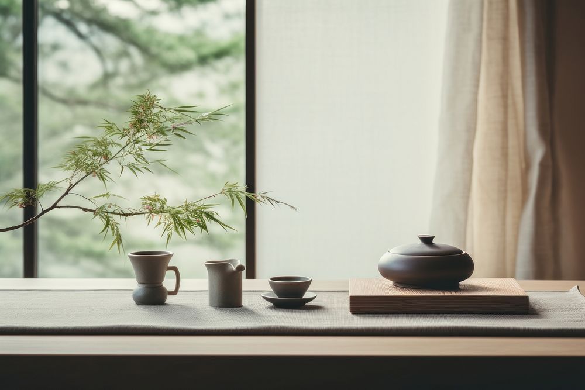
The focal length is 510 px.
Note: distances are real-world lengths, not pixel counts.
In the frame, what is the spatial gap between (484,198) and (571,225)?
1.39 ft

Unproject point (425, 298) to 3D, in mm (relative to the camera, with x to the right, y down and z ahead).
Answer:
(292, 228, 1134)

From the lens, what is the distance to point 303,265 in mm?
2447

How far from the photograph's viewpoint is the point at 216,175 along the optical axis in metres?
4.48

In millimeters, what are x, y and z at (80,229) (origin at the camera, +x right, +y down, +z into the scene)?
(-1895, 308, 4594)

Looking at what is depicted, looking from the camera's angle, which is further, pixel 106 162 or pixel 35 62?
pixel 35 62

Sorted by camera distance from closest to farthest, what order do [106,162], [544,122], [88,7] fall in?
[106,162] < [544,122] < [88,7]

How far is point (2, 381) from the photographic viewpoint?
0.89 meters

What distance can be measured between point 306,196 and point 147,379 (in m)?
1.60

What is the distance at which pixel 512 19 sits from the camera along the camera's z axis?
226 centimetres

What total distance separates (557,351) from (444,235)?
1360mm

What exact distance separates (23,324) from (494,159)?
190 centimetres

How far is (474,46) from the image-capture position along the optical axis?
2.22 metres

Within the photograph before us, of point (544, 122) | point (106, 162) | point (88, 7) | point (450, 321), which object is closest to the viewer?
point (450, 321)

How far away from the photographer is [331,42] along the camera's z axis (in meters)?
2.40

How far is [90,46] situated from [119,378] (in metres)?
4.01

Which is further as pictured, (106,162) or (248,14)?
(248,14)

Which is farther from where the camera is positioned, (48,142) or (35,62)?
(48,142)

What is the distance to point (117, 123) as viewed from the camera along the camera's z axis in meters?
4.38

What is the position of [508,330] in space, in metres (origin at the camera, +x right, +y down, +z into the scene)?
(0.42, 0.26, 1.00)

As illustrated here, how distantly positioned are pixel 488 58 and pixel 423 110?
1.16ft

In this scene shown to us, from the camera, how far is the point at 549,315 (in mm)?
1129

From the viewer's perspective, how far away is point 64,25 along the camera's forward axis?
424 centimetres
